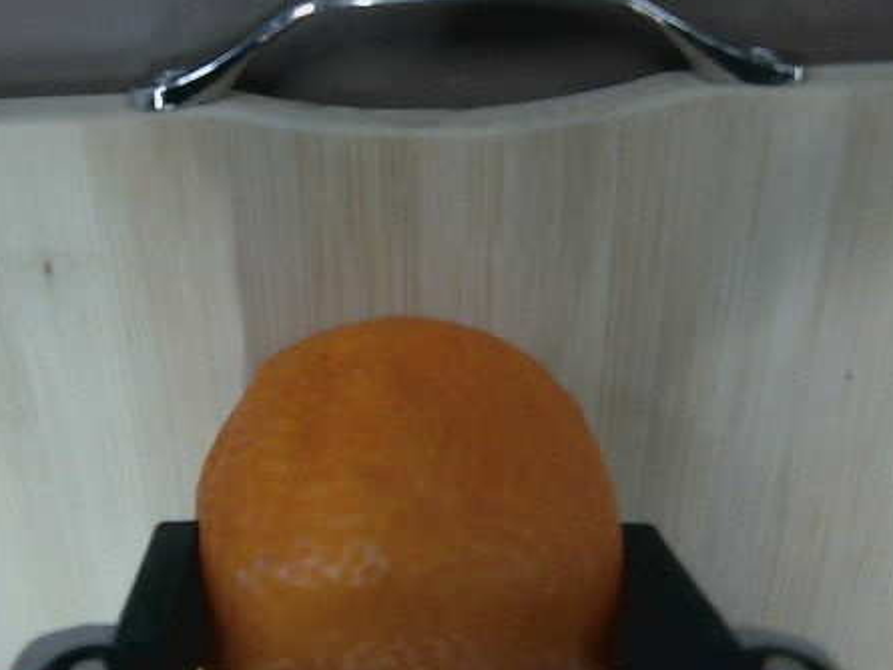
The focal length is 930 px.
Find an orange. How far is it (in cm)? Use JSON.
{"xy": [412, 540], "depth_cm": 12.7}
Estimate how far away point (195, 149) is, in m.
0.176
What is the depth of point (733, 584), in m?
0.210
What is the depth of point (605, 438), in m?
0.196
